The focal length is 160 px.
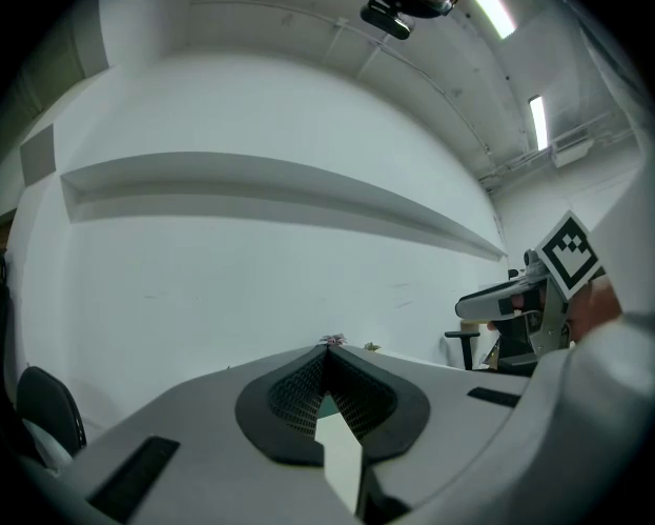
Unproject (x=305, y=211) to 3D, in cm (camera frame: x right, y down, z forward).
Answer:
(-9.5, -21.8, 66.2)

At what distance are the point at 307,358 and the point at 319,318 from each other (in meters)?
0.522

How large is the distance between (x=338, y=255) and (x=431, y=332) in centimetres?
79.3

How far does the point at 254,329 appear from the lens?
48.1 cm

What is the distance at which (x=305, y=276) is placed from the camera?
600 mm

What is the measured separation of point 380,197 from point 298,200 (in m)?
0.398

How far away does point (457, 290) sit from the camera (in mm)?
1105

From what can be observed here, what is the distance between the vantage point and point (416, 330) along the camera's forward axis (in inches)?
31.14

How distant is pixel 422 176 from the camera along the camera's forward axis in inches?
36.09

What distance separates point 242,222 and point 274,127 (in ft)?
1.322

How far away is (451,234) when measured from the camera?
49.00 inches

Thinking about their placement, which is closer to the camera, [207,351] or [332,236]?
[207,351]

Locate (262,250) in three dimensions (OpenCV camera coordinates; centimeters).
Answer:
(-23.7, -4.3, 55.3)

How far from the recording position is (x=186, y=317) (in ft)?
1.300

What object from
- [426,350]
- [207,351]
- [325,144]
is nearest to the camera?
[207,351]

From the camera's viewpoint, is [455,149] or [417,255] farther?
[455,149]

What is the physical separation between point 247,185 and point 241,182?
0.030m

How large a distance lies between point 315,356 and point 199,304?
1.757ft

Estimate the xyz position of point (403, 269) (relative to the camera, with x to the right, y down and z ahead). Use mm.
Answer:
(424, 41, 840)

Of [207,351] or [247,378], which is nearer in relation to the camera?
[247,378]

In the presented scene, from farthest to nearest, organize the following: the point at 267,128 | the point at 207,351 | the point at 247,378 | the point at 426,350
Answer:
1. the point at 426,350
2. the point at 267,128
3. the point at 207,351
4. the point at 247,378

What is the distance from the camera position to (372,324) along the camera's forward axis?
0.678 m

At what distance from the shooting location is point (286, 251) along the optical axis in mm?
590
